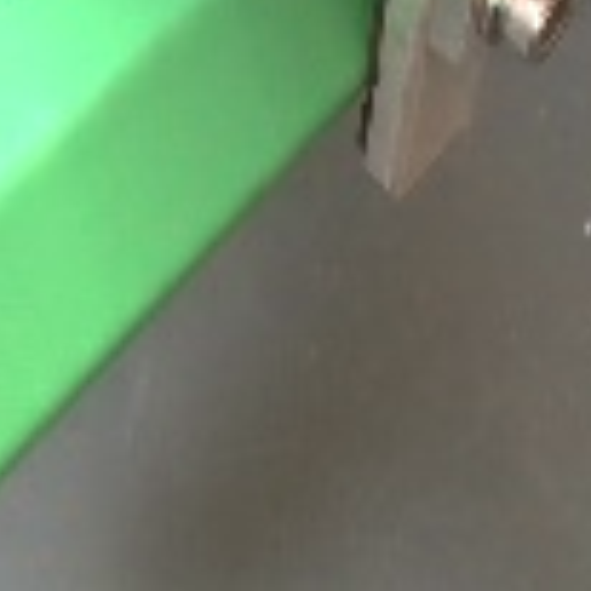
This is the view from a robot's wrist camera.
Please identify which of the spot at pixel (306, 60) and the spot at pixel (398, 398) is nearest the camera. The spot at pixel (306, 60).
Determine whether the spot at pixel (175, 226) or the spot at pixel (54, 536) is closer to the camera. The spot at pixel (175, 226).
Calculate the distance from the spot at pixel (375, 450) to the spot at pixel (175, 226). (in m) Roughly 0.117 meters.
Do you think the spot at pixel (266, 169) or the spot at pixel (48, 479) is closer to the camera? The spot at pixel (266, 169).
From the camera, how far is the spot at pixel (375, 450)? (in m) Roughly 0.226 meters.
